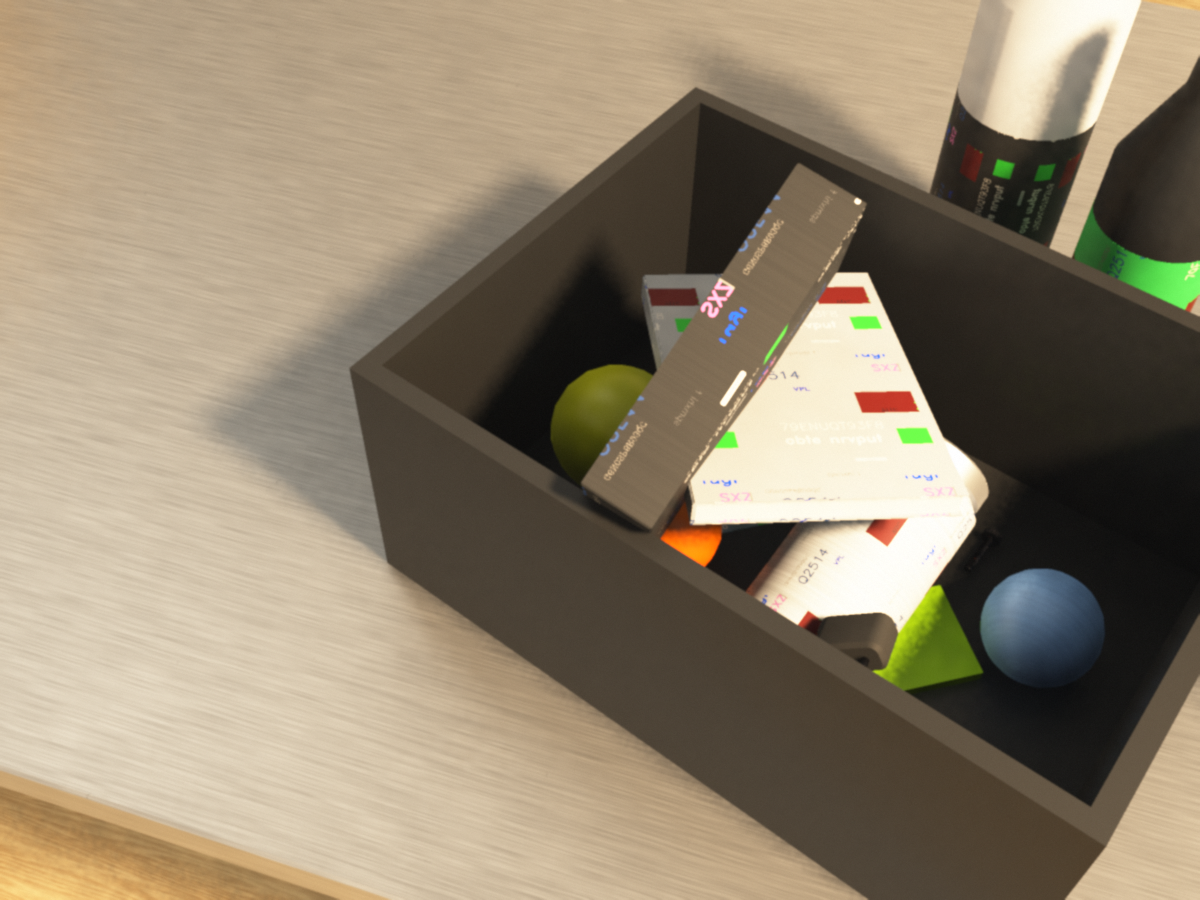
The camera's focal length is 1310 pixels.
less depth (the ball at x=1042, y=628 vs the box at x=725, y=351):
The box
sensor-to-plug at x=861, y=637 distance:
629 millimetres
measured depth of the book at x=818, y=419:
657 millimetres
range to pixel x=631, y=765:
699 millimetres
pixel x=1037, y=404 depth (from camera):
773 millimetres
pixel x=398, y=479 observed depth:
695 millimetres
